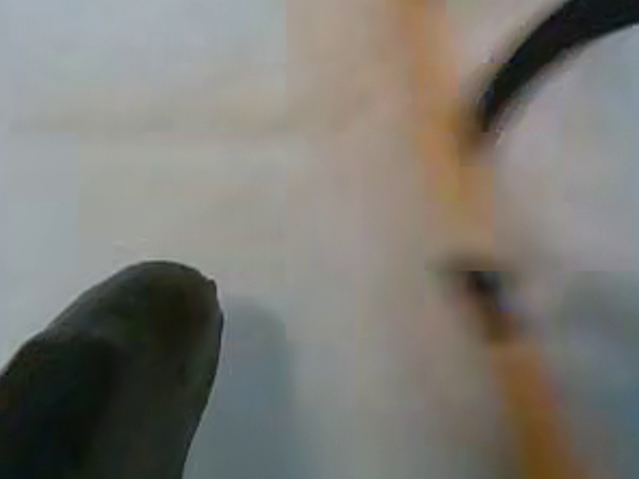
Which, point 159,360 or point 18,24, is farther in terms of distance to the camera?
point 18,24

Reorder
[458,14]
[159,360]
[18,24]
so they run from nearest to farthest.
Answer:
1. [159,360]
2. [458,14]
3. [18,24]

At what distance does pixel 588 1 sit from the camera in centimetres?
10.2

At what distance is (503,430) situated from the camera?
0.108 metres

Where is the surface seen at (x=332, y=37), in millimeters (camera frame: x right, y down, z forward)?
(2, -29, 126)

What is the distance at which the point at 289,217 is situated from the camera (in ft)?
0.400

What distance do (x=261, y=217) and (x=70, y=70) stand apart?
3.9cm

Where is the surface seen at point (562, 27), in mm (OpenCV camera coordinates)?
(29, -25, 103)

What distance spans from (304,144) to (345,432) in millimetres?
40

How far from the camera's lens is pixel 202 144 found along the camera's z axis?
0.423 feet

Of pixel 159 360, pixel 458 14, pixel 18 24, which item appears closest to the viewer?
pixel 159 360

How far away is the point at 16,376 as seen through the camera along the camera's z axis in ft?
0.247

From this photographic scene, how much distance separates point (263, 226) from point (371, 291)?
0.72 inches

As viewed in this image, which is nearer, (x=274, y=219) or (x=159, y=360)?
(x=159, y=360)

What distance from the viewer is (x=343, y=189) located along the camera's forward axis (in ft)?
0.395

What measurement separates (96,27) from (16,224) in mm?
33

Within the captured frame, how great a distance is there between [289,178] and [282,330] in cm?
2.2

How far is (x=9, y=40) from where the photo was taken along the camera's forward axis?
0.141m

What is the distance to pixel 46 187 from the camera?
0.427 feet

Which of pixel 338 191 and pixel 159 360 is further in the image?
pixel 338 191

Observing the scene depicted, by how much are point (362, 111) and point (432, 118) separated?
1.2 cm

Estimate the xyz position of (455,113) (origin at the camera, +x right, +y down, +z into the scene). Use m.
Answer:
(0.017, -0.016, 0.110)

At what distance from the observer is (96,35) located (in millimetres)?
138
